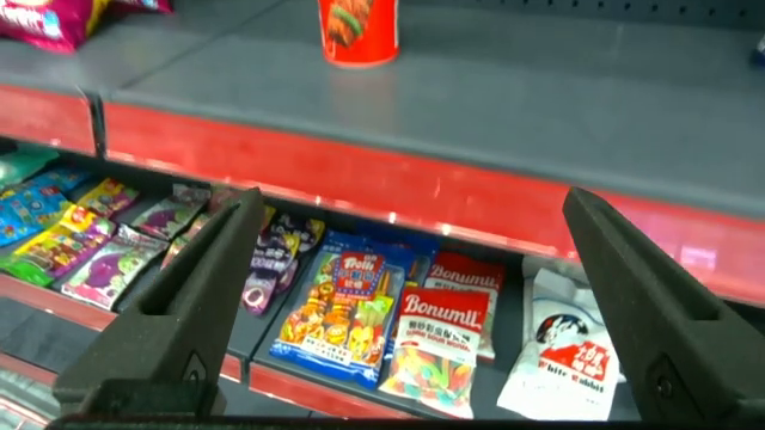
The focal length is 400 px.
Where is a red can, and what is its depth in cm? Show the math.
Position in the image: (360, 22)
Endpoints: (322, 34), (397, 34)
Apparent span = 397 - 322 = 75 px
Real span ~ 5.9 cm
Depth = focal length * real span / apparent span = 400 * 5.9 / 75 = 31.5 cm
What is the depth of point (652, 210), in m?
0.199
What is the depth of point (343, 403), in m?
0.545
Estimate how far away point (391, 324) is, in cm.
58.4
